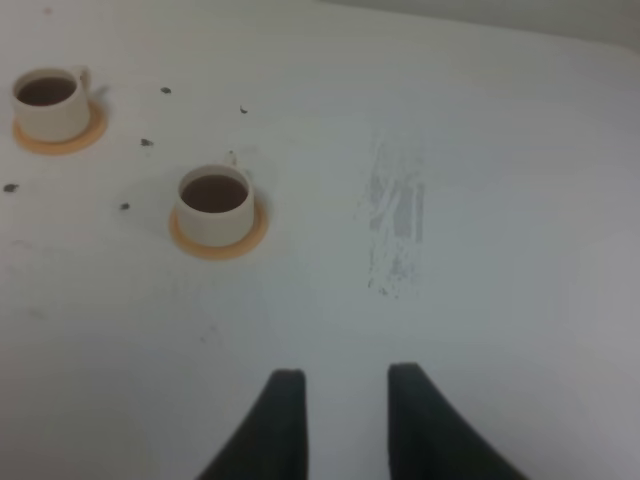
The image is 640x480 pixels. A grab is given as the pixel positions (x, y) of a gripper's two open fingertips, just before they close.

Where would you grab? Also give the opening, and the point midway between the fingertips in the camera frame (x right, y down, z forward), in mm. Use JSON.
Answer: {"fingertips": [[163, 220], [266, 213]], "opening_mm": 76, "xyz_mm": [-80, -18, 459]}

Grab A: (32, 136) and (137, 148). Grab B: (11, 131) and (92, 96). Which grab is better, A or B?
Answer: B

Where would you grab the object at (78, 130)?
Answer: [[4, 123], [103, 103]]

